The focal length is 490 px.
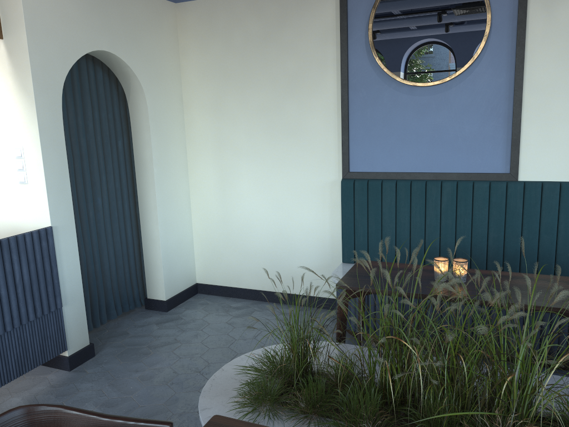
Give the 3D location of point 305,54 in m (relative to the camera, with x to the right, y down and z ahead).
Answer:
(0.17, -1.28, 3.97)

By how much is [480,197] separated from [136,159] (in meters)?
2.78

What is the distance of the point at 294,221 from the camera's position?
4.29 metres

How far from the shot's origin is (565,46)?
10.7ft

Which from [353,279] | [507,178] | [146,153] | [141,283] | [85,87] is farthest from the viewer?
[141,283]

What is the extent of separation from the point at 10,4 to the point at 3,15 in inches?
3.5

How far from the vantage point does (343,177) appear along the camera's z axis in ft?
13.2

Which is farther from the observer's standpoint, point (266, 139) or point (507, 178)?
point (266, 139)

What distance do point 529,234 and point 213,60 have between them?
9.51ft

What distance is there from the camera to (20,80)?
3080 millimetres

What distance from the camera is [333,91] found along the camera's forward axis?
12.9ft

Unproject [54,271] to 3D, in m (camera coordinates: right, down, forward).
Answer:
(-1.51, 0.38, 3.23)

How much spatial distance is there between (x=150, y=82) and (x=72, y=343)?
83.8 inches

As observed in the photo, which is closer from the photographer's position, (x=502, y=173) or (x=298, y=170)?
(x=502, y=173)

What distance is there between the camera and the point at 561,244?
3.43m

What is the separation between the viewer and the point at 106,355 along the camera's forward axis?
11.8 ft

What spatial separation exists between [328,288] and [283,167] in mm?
1120

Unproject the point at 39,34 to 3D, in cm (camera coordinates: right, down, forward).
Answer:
(-153, -112, 308)

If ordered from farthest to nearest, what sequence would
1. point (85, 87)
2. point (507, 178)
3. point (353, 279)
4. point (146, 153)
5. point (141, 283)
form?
point (141, 283)
point (146, 153)
point (85, 87)
point (507, 178)
point (353, 279)

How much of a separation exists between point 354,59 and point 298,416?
2787 millimetres

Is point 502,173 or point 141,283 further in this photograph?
point 141,283

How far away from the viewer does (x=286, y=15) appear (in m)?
3.97

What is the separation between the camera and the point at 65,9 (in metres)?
3.25
